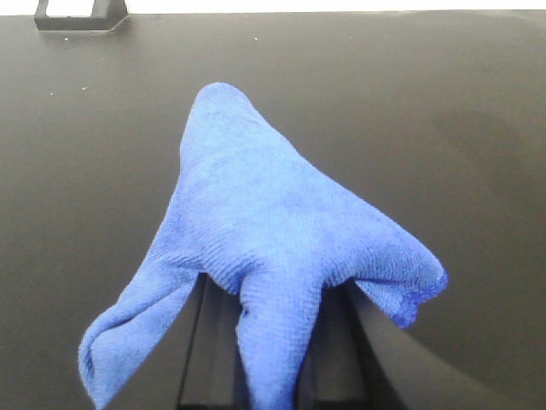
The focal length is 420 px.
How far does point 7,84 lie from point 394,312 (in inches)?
26.87

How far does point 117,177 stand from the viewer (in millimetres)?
433

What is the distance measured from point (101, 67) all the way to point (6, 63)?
16.8 centimetres

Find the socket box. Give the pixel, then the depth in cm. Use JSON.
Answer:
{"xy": [81, 13], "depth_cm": 76.0}

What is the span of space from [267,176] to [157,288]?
5.4cm

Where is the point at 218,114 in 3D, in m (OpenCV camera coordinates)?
(-0.020, -0.027, 0.150)

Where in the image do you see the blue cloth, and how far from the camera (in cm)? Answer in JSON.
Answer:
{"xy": [265, 222], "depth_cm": 10.5}

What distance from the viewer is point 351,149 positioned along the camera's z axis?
44.7 centimetres

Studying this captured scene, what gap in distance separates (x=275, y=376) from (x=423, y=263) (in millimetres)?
65

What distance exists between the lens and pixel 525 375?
0.253m

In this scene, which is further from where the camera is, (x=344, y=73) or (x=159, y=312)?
(x=344, y=73)

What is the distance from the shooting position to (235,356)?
3.16 inches

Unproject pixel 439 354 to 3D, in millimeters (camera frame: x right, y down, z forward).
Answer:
(103, 103, 264)

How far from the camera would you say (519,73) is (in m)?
0.560

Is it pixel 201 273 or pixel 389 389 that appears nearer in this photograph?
pixel 389 389

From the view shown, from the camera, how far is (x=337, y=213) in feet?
0.382

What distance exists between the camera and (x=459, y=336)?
27.4 cm

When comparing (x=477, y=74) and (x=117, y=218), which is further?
(x=477, y=74)

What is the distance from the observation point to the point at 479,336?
0.273 metres
